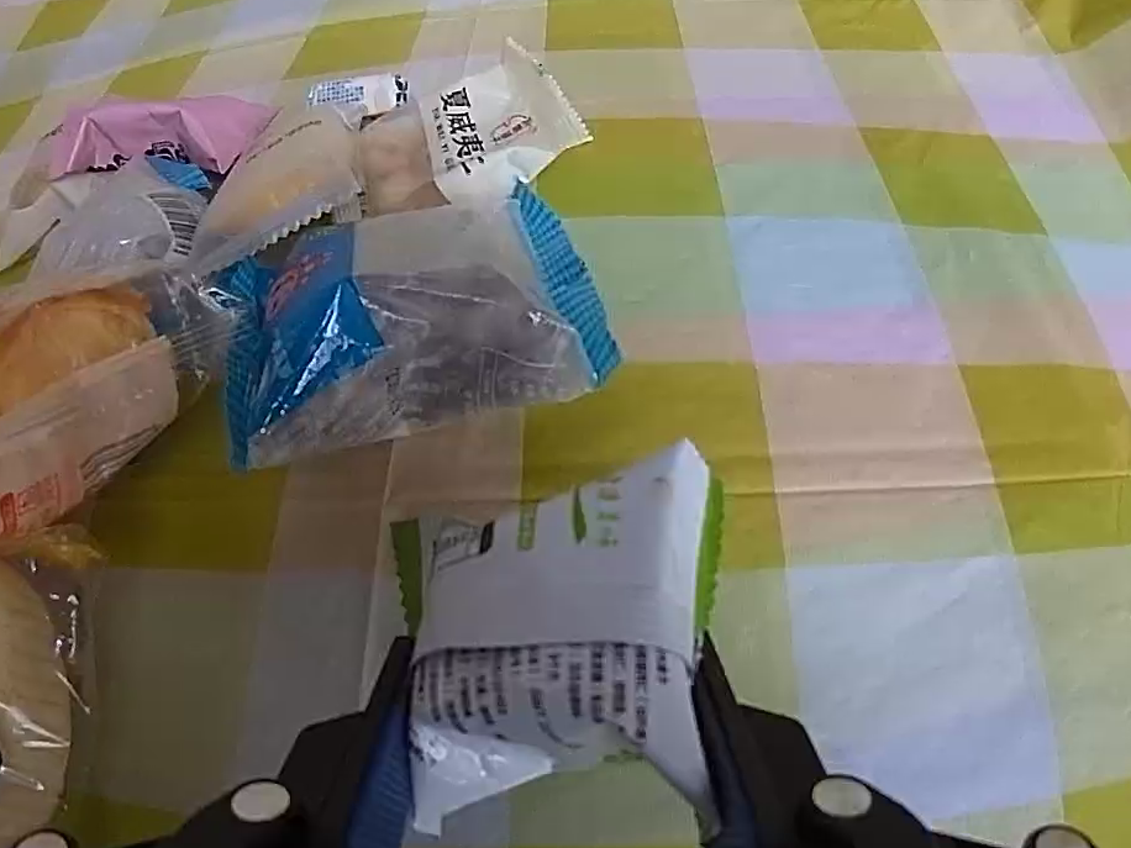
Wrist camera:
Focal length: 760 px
Q: What is the longest measurement of the blue-edged packet at (422, 317), in centimeters?
A: The longest visible dimension of the blue-edged packet at (422, 317) is 8.0cm.
Q: For a 2cm opening, is the blue-edged packet at (422, 317) narrow enough?
A: No
Q: Which would the camera see as farther away: the blue-edged packet at (422, 317) or the pink packet at (108, 133)?
A: Of the two, the blue-edged packet at (422, 317) and the pink packet at (108, 133), the farther is the pink packet.
